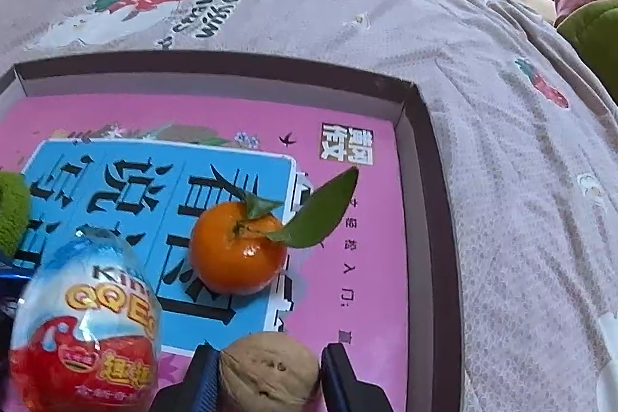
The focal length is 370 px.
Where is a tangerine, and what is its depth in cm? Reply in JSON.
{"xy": [231, 254], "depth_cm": 13.3}
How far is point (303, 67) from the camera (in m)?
0.204
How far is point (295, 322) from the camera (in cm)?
14.7
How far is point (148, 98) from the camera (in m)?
0.217
